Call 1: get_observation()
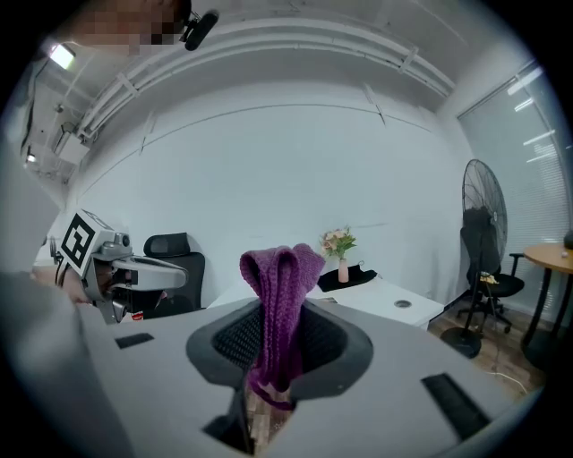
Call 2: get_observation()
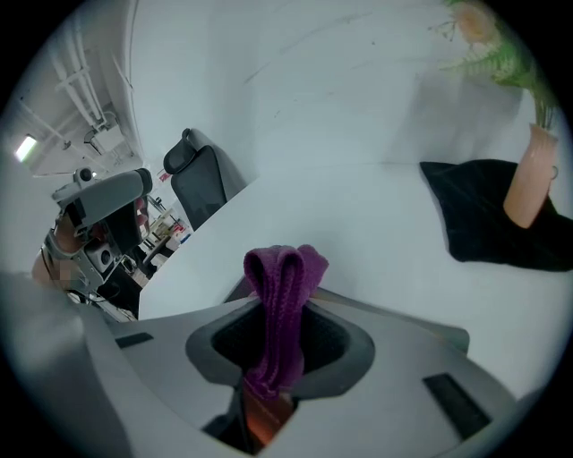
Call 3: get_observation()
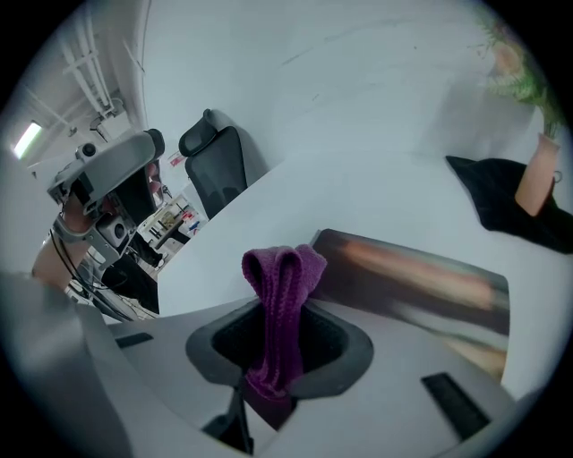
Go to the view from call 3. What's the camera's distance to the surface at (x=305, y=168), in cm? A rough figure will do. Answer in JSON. {"answer_cm": 37}
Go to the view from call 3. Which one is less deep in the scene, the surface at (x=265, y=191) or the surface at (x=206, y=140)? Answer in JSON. {"answer": "surface at (x=265, y=191)"}
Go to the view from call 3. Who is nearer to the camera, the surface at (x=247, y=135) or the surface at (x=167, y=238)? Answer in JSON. {"answer": "surface at (x=247, y=135)"}
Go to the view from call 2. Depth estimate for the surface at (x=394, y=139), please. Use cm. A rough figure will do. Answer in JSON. {"answer_cm": 20}
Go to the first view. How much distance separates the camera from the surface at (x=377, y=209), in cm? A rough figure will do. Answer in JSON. {"answer_cm": 88}
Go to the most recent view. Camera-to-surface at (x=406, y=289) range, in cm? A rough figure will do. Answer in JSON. {"answer_cm": 9}
